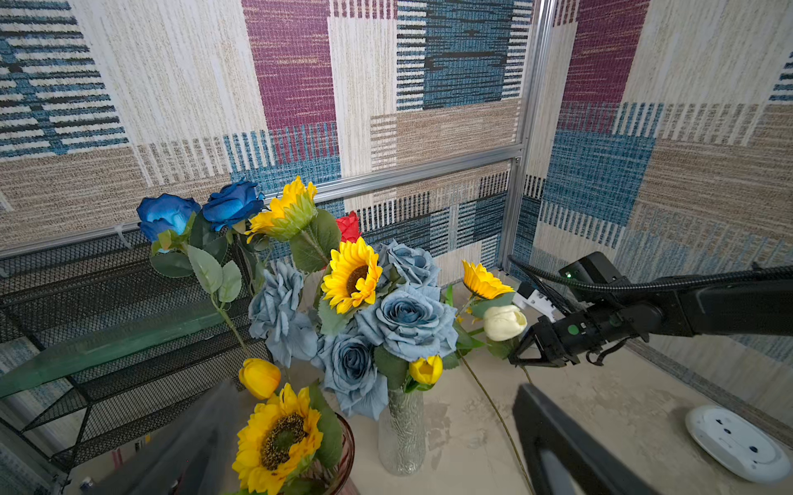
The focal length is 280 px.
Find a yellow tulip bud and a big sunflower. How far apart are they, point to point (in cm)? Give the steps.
Yellow tulip bud: pixel (260, 373), depth ≈ 29.6 cm
Big sunflower: pixel (279, 442), depth ≈ 27.5 cm
Offset in the image plane ≈ 6.1 cm
Depth offset = 29.6 − 27.5 = 2.1 cm
Distance = √(offset in the image plane² + depth offset²) = √(6.1² + 2.1²) = 6.5 cm
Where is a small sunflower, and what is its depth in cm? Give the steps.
Pixel: (359, 287)
Edges: (343, 313), (362, 238)
Size in the image = √((362 − 343)² + (313 − 238)²) = 77 px
Physical size ≈ 7.1 cm
Depth = focal length × physical size ÷ size in the image = 280 × 7.1 ÷ 77 = 25.8 cm
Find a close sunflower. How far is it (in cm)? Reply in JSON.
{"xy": [293, 210], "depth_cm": 28.4}
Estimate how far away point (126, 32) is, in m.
0.372
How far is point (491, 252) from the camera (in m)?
0.967
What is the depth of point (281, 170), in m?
0.541
